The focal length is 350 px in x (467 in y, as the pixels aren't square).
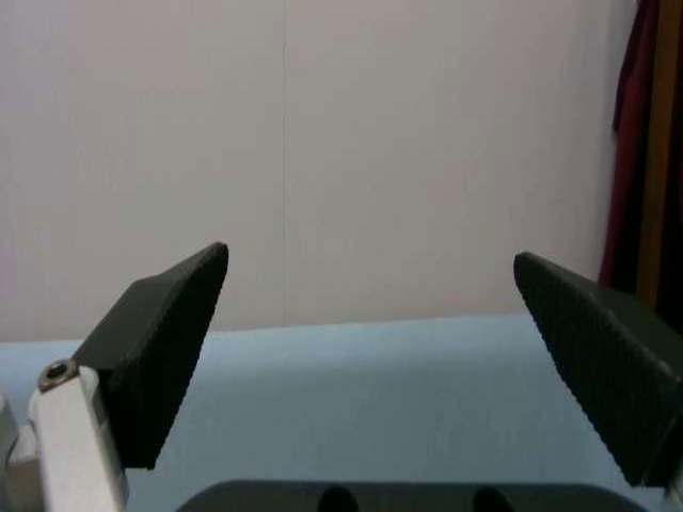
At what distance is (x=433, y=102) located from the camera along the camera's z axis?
0.65 meters

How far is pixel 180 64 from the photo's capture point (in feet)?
1.83

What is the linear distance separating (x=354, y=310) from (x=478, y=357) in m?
0.23

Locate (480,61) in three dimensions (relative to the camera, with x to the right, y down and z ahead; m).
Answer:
(0.279, -0.285, 0.661)

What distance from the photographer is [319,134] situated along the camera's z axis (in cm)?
61.9

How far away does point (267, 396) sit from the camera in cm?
52.4

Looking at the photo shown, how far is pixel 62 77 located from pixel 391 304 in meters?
0.62

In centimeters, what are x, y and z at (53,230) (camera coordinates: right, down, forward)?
(-45.0, -3.2, 54.4)

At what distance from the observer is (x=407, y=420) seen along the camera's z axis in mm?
561

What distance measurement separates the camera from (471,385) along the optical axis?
1.901 feet

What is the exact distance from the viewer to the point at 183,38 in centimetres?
55.4

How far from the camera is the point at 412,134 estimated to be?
0.64 meters

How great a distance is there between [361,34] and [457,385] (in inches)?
19.09

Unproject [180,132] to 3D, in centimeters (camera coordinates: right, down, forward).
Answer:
(-25.8, -15.6, 57.0)

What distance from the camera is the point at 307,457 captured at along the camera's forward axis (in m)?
0.53

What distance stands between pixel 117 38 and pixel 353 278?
494mm

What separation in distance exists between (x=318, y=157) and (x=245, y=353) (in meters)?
0.28

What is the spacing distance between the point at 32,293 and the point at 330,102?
0.54 metres
